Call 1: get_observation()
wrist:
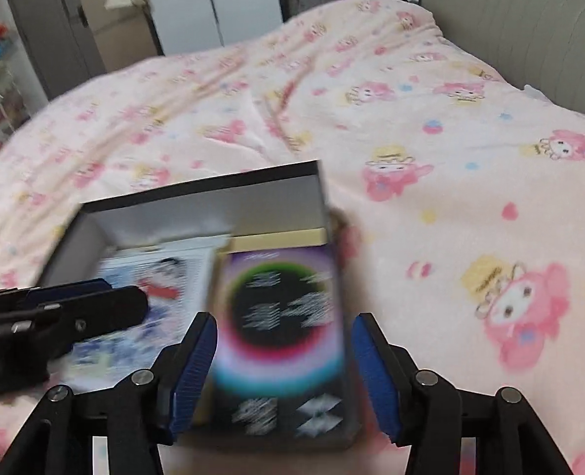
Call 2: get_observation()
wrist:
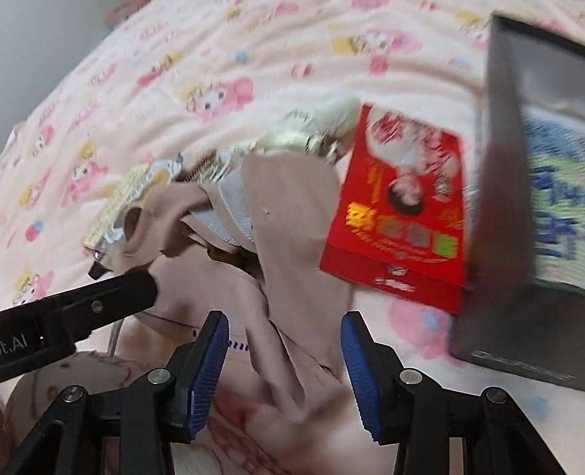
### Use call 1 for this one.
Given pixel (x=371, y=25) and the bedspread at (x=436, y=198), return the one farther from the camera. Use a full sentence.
Between the bedspread at (x=436, y=198) and pixel (x=371, y=25), the one that lies farther from the camera is pixel (x=371, y=25).

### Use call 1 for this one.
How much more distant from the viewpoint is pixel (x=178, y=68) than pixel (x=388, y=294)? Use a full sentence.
Along the optical axis, pixel (x=178, y=68) is offset behind pixel (x=388, y=294) by 562mm.

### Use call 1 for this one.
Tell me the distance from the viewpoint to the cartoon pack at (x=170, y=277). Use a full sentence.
The range from the camera to the cartoon pack at (x=170, y=277) is 294mm.

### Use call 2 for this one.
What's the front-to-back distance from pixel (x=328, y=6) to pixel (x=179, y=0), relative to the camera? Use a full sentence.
Behind pixel (x=328, y=6), at a greater camera distance, sits pixel (x=179, y=0), by 283mm.

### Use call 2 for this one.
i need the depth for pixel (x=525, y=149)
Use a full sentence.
Relative to the camera, pixel (x=525, y=149) sits at a depth of 89mm.

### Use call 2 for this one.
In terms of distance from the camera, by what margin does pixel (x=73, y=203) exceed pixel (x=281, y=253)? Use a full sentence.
Pixel (x=73, y=203) is more remote from the camera than pixel (x=281, y=253) by 147mm.

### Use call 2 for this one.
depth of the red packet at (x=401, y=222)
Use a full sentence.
The red packet at (x=401, y=222) has a depth from the camera of 177mm.

